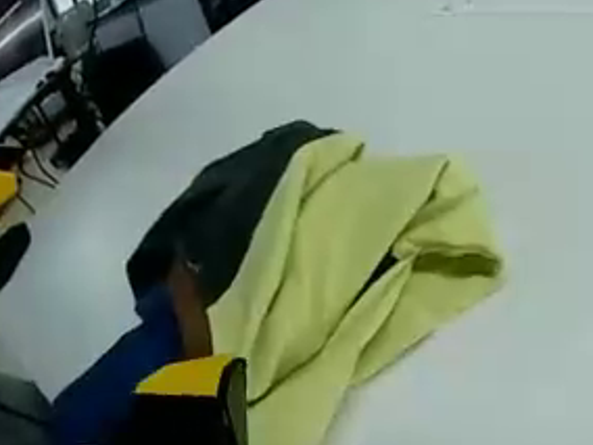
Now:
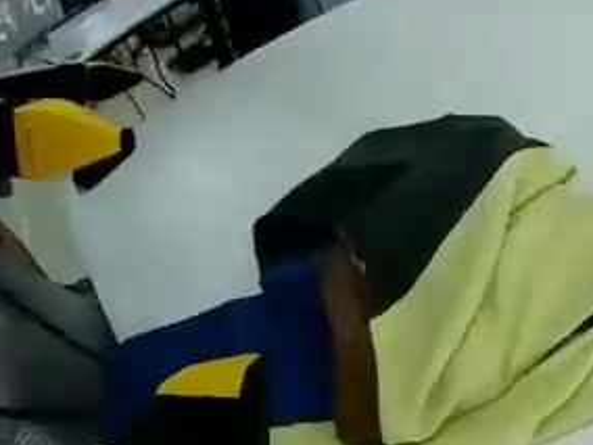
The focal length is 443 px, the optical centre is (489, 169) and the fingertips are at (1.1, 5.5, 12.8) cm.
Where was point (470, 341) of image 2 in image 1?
[280, 305]
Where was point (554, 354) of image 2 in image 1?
[357, 302]
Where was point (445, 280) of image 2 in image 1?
[255, 262]
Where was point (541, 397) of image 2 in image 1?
[353, 343]
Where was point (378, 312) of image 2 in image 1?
[212, 301]
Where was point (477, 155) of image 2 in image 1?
[275, 156]
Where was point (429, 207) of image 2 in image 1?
[239, 209]
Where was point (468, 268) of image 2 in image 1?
[271, 246]
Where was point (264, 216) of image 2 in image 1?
[132, 255]
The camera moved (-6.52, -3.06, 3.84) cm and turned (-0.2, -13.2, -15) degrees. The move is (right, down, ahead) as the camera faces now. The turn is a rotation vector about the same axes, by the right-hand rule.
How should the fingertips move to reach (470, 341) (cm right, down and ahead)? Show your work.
In image 1: (280, 305)
Lens distortion: too large to triangulate
Depth by eye ≈ 18.6 cm
Right of the camera ≈ -0.8 cm
Down from the camera ≈ 7.6 cm
Offset = (right, down, depth) - fingertips = (-0.8, 7.6, 18.6) - (1.1, 5.5, 12.8) = (-1.9, 2.1, 5.8) cm
Would the fingertips close on that exact spot? no
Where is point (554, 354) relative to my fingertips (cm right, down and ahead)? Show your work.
In image 1: (357, 302)
Lens distortion: too large to triangulate
Depth by eye ≈ 19.3 cm
Right of the camera ≈ 3.0 cm
Down from the camera ≈ 8.6 cm
Offset = (right, down, depth) - fingertips = (3.0, 8.6, 19.3) - (1.1, 5.5, 12.8) = (1.9, 3.1, 6.5) cm
Would the fingertips close on that exact spot? no
